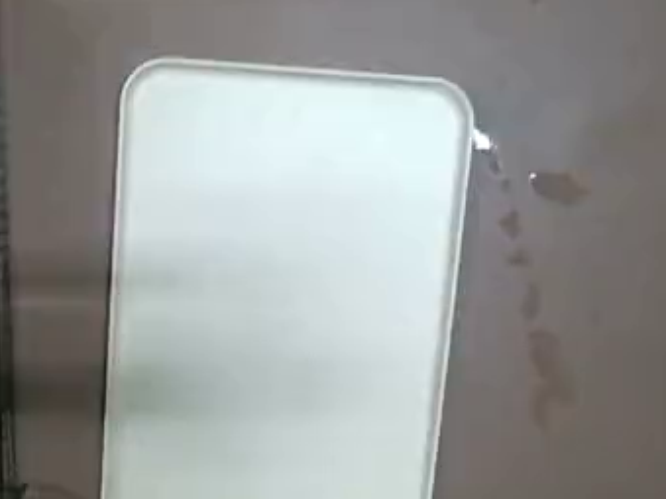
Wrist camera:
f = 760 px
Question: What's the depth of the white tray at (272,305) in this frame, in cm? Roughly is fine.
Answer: roughly 60cm

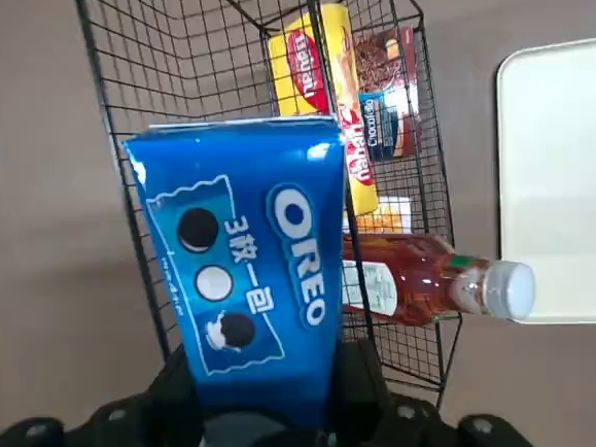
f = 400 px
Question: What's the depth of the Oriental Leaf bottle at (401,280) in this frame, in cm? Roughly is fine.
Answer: roughly 32cm

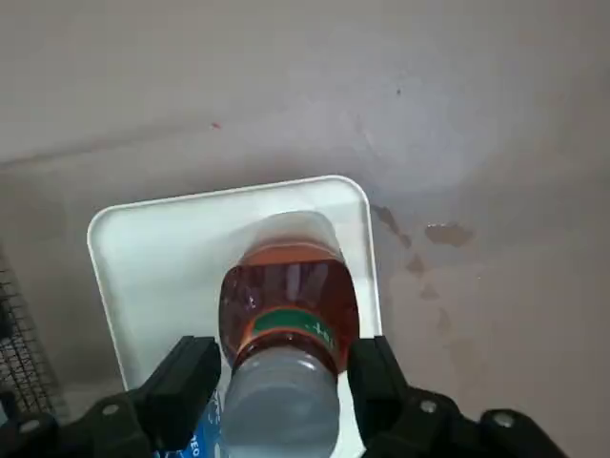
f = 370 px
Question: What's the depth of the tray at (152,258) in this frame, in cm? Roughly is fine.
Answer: roughly 36cm

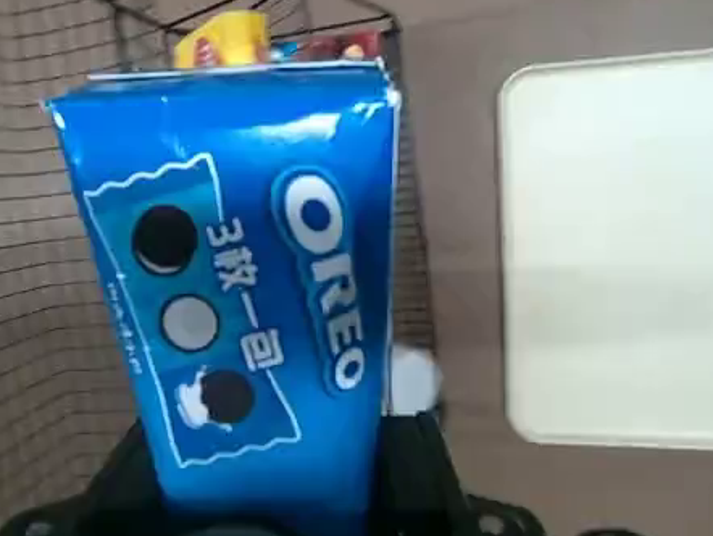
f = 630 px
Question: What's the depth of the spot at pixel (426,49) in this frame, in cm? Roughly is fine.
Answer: roughly 63cm

